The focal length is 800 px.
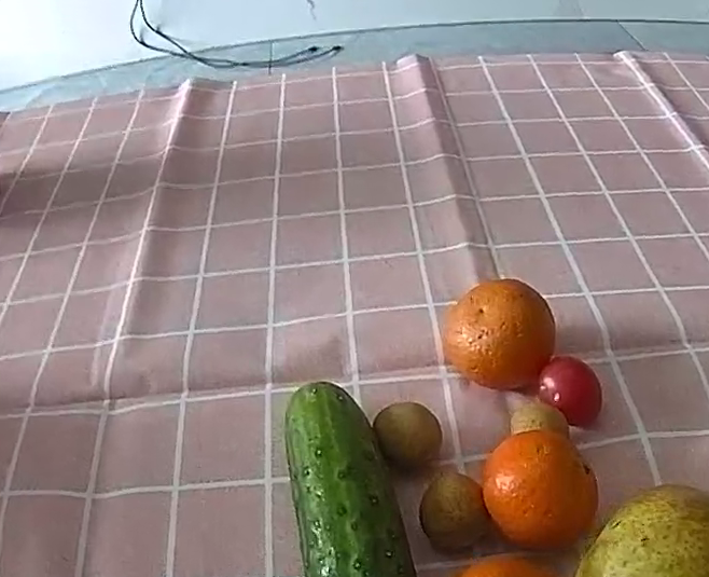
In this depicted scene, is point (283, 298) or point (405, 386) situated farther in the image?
point (283, 298)

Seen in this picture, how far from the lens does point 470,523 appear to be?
26.9cm

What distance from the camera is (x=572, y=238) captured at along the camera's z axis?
16.56 inches

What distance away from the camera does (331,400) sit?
0.302m

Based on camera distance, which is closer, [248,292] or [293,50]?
[248,292]

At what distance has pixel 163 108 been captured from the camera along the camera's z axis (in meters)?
0.587

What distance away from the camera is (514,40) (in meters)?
1.661

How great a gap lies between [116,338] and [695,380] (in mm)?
274

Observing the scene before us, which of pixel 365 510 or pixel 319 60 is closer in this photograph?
pixel 365 510

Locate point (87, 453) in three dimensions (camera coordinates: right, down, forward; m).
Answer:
(-0.117, 0.068, 0.331)

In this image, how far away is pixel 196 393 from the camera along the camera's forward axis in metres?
0.353

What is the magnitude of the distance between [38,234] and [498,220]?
277mm

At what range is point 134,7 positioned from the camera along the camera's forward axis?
1.642 m

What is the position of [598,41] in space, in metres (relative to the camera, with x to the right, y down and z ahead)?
(0.516, -0.554, 1.650)

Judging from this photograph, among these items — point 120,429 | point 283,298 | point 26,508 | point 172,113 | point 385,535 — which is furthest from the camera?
point 172,113

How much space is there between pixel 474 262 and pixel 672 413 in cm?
13.0

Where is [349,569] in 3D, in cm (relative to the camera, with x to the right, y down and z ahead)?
(-0.2, 8.7, 23.9)

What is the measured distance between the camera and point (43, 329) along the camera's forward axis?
0.401 metres

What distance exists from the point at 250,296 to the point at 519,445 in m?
0.182

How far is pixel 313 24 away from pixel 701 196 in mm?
1405

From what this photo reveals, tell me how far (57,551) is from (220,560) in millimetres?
69

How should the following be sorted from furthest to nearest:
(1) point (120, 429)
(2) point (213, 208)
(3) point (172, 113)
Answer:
(3) point (172, 113)
(2) point (213, 208)
(1) point (120, 429)

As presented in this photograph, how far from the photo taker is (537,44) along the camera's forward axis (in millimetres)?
1631
